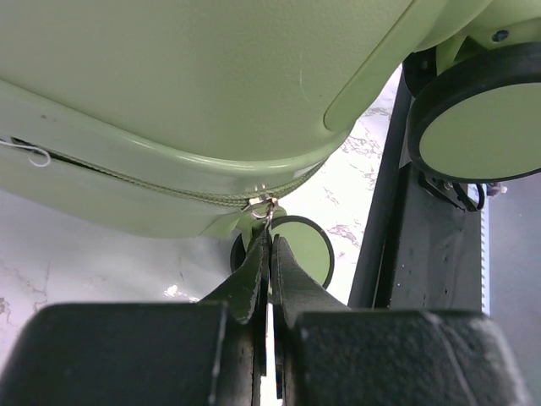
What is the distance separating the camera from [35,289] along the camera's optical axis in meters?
0.17

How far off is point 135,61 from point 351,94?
0.06 metres

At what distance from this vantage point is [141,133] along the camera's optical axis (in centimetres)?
10.1

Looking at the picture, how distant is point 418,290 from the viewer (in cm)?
30.1

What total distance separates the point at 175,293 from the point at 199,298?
0.02 metres

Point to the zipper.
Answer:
(127, 183)

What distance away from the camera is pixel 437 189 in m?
0.36

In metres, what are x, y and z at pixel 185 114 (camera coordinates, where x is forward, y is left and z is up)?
(0.096, 0.026, 0.026)

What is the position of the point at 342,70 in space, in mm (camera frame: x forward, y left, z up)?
(92, -19, 37)

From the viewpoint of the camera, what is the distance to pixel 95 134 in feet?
0.33

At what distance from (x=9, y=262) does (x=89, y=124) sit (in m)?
0.12

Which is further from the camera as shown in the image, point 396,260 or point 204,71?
point 396,260

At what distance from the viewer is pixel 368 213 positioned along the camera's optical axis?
0.31 metres

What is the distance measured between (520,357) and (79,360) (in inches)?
16.77

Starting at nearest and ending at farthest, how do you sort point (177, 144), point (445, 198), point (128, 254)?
1. point (177, 144)
2. point (128, 254)
3. point (445, 198)

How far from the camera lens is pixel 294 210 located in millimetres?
272

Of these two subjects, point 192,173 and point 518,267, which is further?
point 518,267

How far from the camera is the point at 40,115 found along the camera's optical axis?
0.316 ft
